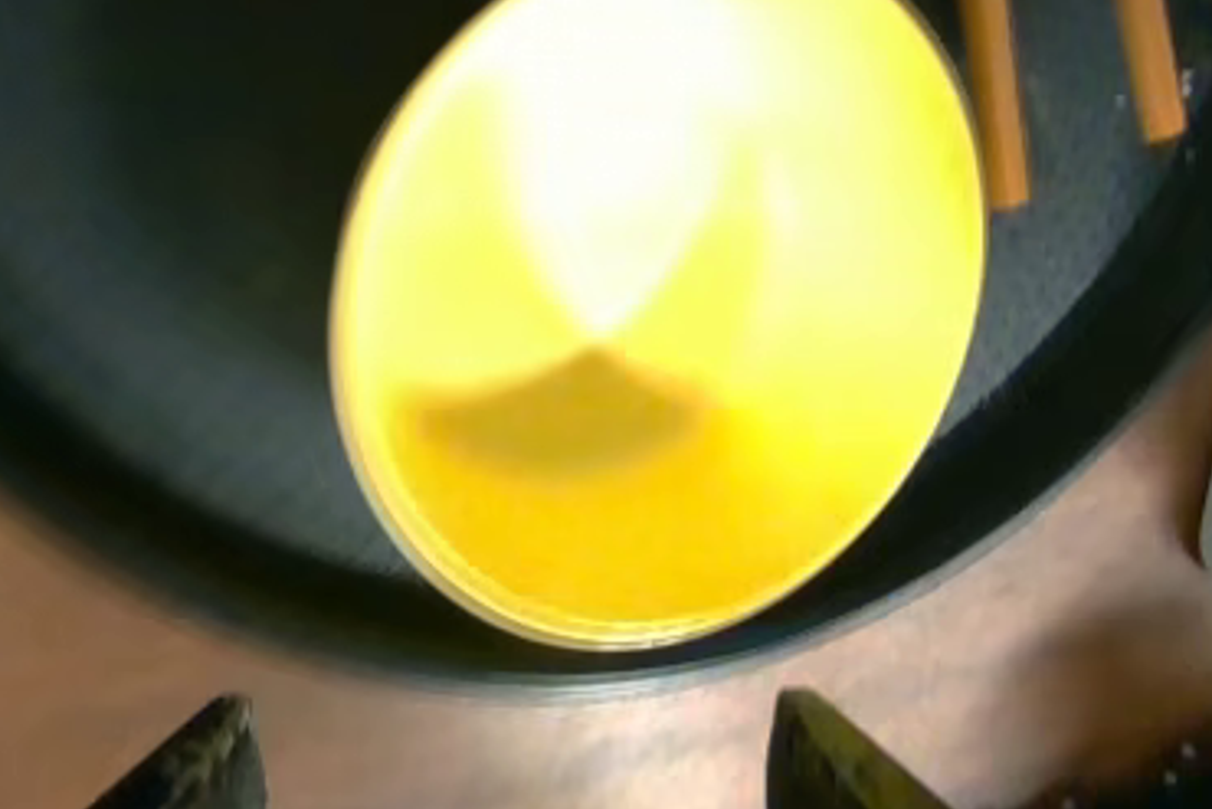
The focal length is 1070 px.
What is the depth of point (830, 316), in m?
0.212
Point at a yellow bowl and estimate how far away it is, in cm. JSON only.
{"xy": [663, 253], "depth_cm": 21.5}
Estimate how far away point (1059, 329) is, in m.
0.275
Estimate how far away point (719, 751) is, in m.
0.279
